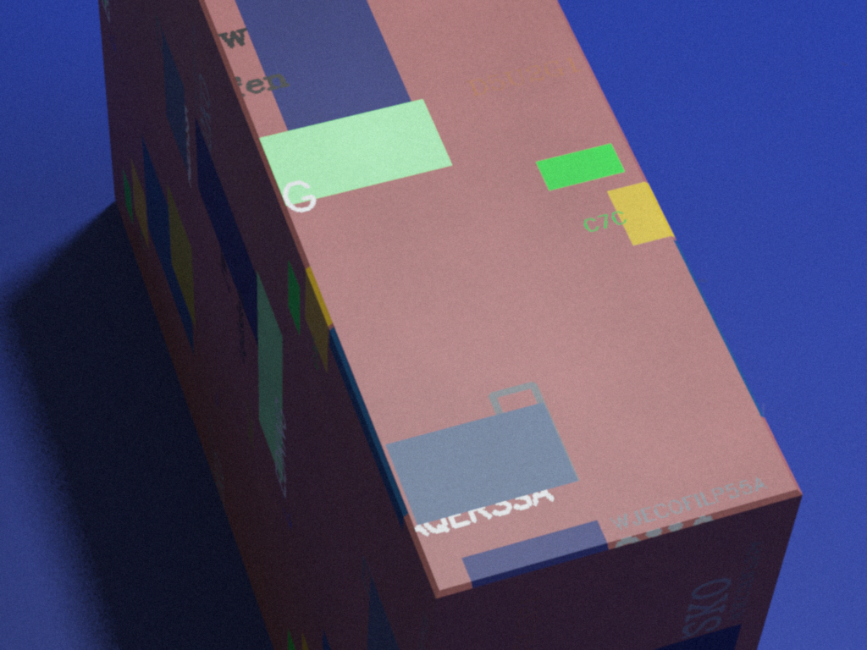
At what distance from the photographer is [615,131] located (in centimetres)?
47.2

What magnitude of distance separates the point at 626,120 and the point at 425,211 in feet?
0.796

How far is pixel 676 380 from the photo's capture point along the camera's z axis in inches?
17.40

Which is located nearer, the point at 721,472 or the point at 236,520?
the point at 721,472

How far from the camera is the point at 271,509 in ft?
1.816

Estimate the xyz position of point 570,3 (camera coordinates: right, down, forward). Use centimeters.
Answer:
(3.6, -8.6, 71.8)

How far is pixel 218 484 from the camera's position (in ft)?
2.037

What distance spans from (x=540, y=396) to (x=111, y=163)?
0.869 ft

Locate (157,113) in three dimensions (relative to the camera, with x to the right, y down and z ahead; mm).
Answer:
(-58, -45, 568)

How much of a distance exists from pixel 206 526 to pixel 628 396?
20.1cm

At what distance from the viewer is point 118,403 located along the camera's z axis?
637mm

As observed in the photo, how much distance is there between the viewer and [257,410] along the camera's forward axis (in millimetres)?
539

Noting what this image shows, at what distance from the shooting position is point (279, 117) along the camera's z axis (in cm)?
47.1

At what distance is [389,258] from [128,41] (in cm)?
15.0

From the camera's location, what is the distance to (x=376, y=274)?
45.2 centimetres

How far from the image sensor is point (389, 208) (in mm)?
460

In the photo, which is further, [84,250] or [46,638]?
[84,250]

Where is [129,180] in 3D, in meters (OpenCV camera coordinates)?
(-0.072, -0.034, 0.636)

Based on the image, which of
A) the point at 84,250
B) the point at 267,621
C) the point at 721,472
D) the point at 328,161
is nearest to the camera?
the point at 721,472

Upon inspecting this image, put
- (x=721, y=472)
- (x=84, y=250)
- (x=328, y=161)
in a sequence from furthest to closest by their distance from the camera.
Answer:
(x=84, y=250), (x=328, y=161), (x=721, y=472)

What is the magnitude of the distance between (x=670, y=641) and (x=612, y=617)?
0.019m

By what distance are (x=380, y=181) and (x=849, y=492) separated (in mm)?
209
